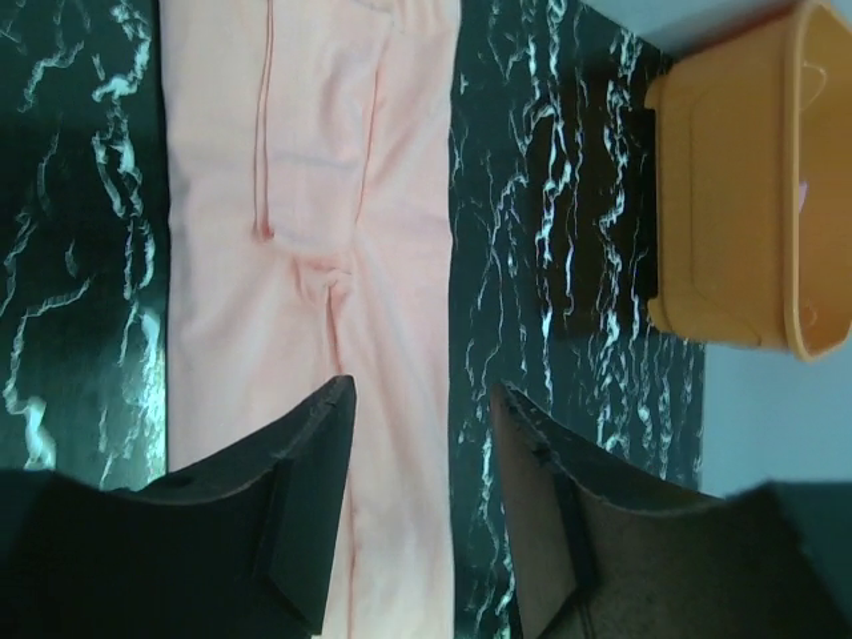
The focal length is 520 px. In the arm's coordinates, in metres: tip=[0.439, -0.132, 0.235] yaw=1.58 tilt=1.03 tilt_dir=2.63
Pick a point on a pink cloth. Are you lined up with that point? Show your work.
Pink cloth: pixel (309, 107)
Where the gripper would land, going straight down: (202, 346)
Offset right in the image: about 0.068 m
Offset up in the image: about 0.158 m
Image right, in the arm's axes = (cos(yaw), sin(yaw)) = (cos(1.58), sin(1.58)) = (-0.009, 1.000)
Image up, in the arm's axes = (-sin(yaw), cos(yaw)) = (-1.000, -0.009)
Move = offset right * image right + offset up * image up = 0.068 * (-0.009, 1.000) + 0.158 * (-1.000, -0.009) = (-0.159, 0.067) m
Goal = tip + move = (0.439, -0.132) + (-0.159, 0.067) = (0.280, -0.065) m
Distance to move = sqrt((-0.159)^2 + 0.067^2) = 0.173 m
Lined up (within 0.02 m)? 0.173 >= 0.02, so no
